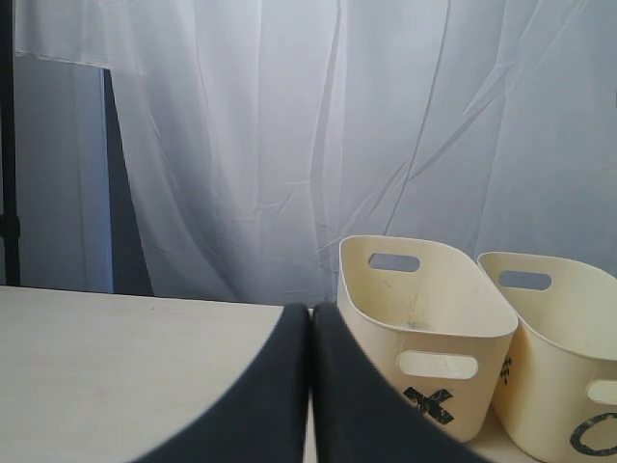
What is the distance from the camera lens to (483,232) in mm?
852

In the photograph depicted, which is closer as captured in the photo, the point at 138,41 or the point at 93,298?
the point at 93,298

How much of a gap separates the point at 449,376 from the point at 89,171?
2.753 feet

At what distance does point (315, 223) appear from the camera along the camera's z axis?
86.6 centimetres

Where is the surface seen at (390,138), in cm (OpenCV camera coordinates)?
(14.0, -12.0, 79.5)

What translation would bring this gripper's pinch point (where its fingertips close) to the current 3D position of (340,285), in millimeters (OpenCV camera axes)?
(39, 59, 453)

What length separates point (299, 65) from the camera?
2.519 ft

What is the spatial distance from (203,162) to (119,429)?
0.491 meters

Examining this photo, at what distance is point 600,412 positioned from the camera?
1.557 feet

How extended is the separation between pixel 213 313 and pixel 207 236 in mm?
269

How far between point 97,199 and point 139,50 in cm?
36.8

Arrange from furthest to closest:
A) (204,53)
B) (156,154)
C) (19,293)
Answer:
(156,154) > (204,53) > (19,293)

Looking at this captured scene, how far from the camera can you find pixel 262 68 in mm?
778

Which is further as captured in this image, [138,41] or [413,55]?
[138,41]

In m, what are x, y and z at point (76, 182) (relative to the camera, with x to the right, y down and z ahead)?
(-0.493, -0.058, 1.022)

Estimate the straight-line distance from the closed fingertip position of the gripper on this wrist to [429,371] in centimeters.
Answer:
42.0

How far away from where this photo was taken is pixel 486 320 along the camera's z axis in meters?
0.533

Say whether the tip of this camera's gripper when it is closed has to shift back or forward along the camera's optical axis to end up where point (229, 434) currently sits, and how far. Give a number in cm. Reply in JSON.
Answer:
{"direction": "back", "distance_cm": 5.5}

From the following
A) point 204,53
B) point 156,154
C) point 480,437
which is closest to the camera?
point 480,437

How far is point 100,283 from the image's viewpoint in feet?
3.663

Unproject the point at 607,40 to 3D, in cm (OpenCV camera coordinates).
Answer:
(45.7, -25.7, 72.9)

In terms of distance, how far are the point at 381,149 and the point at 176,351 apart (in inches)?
17.70

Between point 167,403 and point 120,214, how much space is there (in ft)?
1.958

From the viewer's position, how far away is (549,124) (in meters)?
0.778

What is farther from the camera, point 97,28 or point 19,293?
point 97,28

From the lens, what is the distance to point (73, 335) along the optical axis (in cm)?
63.1

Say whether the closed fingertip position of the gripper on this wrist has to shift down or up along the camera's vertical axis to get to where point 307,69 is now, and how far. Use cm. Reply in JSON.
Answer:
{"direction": "up", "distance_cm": 25.8}
